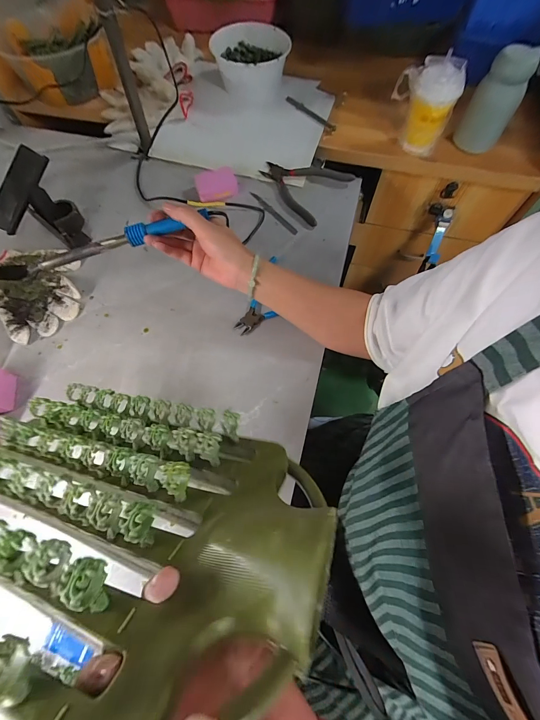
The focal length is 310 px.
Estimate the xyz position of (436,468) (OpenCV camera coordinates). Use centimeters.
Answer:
(13.0, 8.5, 24.3)

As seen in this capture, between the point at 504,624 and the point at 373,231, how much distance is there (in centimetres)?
81.8

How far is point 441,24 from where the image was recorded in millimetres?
671

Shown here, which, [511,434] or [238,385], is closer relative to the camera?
[511,434]

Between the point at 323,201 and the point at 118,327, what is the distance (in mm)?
432

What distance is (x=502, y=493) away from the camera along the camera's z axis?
21.2 centimetres

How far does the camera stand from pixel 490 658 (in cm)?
18.3

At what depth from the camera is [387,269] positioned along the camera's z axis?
880 mm

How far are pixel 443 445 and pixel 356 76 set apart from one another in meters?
0.881

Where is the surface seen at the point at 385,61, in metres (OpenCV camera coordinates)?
(0.267, -0.692, 0.721)

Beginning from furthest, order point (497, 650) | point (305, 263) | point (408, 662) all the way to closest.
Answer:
1. point (305, 263)
2. point (408, 662)
3. point (497, 650)

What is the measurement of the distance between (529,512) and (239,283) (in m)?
0.366

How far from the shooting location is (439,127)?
0.566m

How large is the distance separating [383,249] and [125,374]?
756 mm

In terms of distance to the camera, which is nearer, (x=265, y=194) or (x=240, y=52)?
(x=265, y=194)

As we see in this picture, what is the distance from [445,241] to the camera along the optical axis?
75.2 cm

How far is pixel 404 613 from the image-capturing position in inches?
11.39

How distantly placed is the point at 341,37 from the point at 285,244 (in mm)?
541

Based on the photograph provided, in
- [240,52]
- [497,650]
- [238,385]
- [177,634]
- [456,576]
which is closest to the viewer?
[177,634]

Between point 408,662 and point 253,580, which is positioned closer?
point 253,580

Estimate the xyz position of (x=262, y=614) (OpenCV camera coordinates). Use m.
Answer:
(-0.004, 0.125, 0.152)

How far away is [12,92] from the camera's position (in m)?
0.758

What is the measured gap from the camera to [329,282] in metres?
0.545
